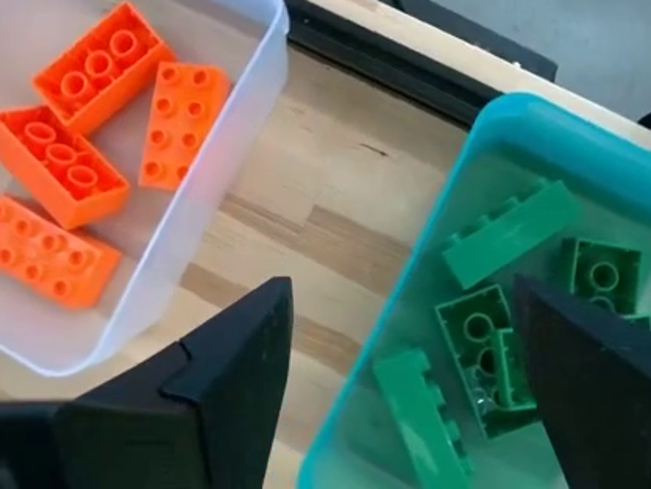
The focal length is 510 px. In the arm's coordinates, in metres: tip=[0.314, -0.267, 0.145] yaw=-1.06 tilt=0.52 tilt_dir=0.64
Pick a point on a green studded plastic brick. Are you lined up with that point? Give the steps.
Green studded plastic brick: at (601, 264)
Spot straight below the gripper: (402, 292)
Error right in the picture ≈ 0.091 m
Error up in the picture ≈ 0.013 m
Picture right, in the arm's axes = (cos(yaw), sin(yaw)) = (cos(-1.06), sin(-1.06)) = (0.489, -0.872)
Picture up, in the arm's axes = (-sin(yaw), cos(yaw)) = (0.872, 0.489)
Move = error right × picture right + error up × picture up = 0.091 × (0.489, -0.872) + 0.013 × (0.872, 0.489) = (0.056, -0.073) m
Goal = tip + move = (0.314, -0.267) + (0.056, -0.073) = (0.370, -0.340) m
Distance to move = √(0.056² + (-0.073)²) = 0.092 m
Lined up (within 0.02 m)? 0.092 ≥ 0.02, so no
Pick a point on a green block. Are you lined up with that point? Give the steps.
Green block: at (522, 224)
Spot straight below the gripper: (402, 292)
Error right in the picture ≈ 0.054 m
Error up in the picture ≈ 0.031 m
Picture right, in the arm's axes = (cos(yaw), sin(yaw)) = (cos(-1.06), sin(-1.06)) = (0.489, -0.872)
Picture up, in the arm's axes = (-sin(yaw), cos(yaw)) = (0.872, 0.489)
Move = error right × picture right + error up × picture up = 0.054 × (0.489, -0.872) + 0.031 × (0.872, 0.489) = (0.053, -0.032) m
Goal = tip + move = (0.314, -0.267) + (0.053, -0.032) = (0.367, -0.299) m
Distance to move = √(0.053² + (-0.032)²) = 0.062 m
Lined up (within 0.02 m)? 0.062 ≥ 0.02, so no
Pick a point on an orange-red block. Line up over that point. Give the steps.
Orange-red block: at (102, 72)
Spot straight below the gripper: (402, 292)
Error right in the picture ≈ -0.154 m
Error up in the picture ≈ 0.110 m
Picture right, in the arm's axes = (cos(yaw), sin(yaw)) = (cos(-1.06), sin(-1.06)) = (0.489, -0.872)
Picture up, in the arm's axes = (-sin(yaw), cos(yaw)) = (0.872, 0.489)
Move = error right × picture right + error up × picture up = -0.154 × (0.489, -0.872) + 0.110 × (0.872, 0.489) = (0.021, 0.188) m
Goal = tip + move = (0.314, -0.267) + (0.021, 0.188) = (0.335, -0.079) m
Distance to move = √(0.021² + 0.188²) = 0.189 m
Lined up before the move (within 0.02 m)? 0.189 ≥ 0.02, so no
